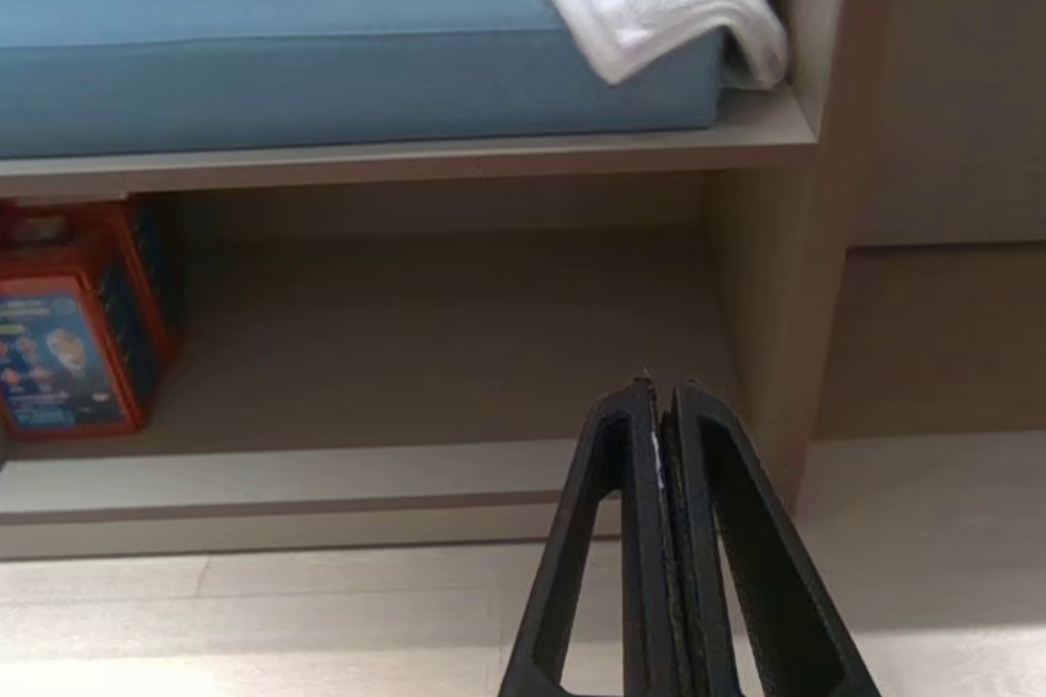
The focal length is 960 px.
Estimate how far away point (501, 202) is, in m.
1.257
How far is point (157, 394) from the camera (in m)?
1.046
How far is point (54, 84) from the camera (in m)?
0.673
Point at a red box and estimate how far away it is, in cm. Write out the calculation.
Location: (41, 300)
Edges: (22, 248), (89, 434)
Span in pixels = √((89 − 22)² + (434 − 248)²) = 198 px
Actual span ≈ 19.5 cm
Distance = focal length × actual span / span in pixels = 960 × 19.5 / 198 = 94.5 cm
